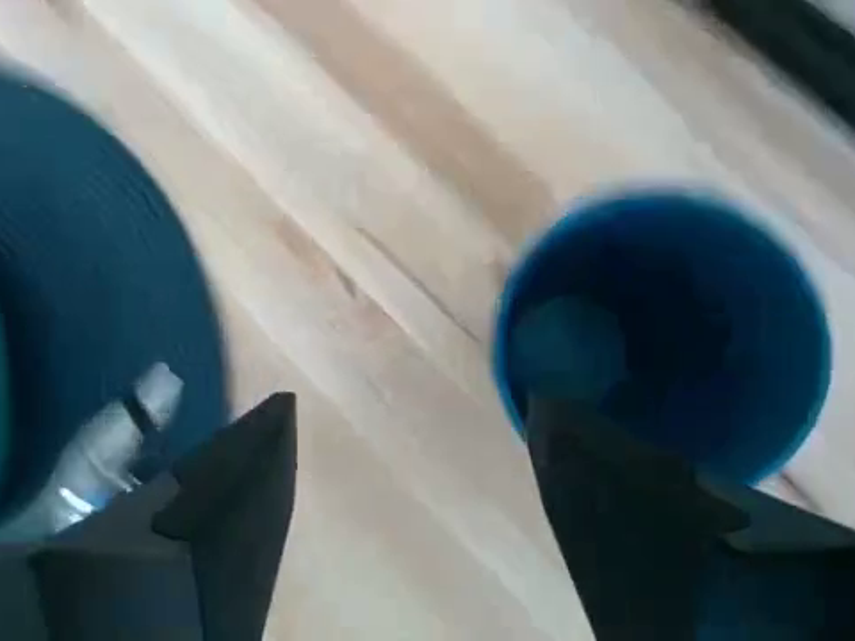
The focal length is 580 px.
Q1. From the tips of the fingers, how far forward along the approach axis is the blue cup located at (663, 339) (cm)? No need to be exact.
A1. Approx. 10 centimeters.

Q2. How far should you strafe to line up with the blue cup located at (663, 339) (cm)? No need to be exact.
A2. 10 centimeters to the right.

